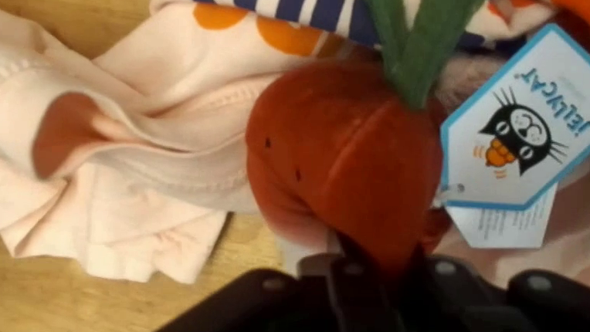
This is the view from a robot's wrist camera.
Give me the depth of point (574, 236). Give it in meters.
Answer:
Approx. 0.182 m
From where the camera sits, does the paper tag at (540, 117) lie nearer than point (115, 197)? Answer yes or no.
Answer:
Yes
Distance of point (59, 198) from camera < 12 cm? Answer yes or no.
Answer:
No
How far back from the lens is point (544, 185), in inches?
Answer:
Approx. 6.4 in
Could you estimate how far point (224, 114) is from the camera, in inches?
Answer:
Approx. 8.0 in
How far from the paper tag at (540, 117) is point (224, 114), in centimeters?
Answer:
Approx. 10.3 cm
